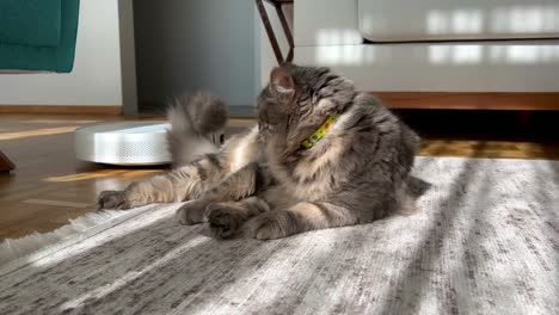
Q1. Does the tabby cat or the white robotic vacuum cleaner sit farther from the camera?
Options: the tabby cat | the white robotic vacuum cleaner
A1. the white robotic vacuum cleaner

